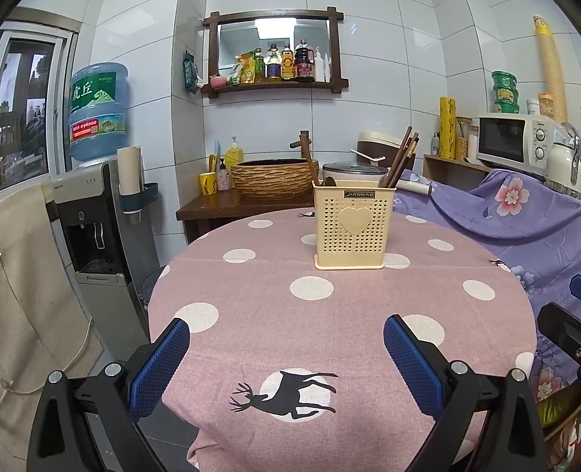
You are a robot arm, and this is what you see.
more distant: point (289, 77) or point (158, 94):
Point (289, 77)
shallower of point (239, 63) and point (126, 139):
Point (126, 139)
camera range to point (259, 78):
105 centimetres
point (104, 315) depth value:
80 centimetres
point (302, 376) depth estimate:
23 centimetres
point (158, 94) to point (126, 139) straight line:
23 centimetres
point (104, 315) / point (302, 376) distance:
103 centimetres
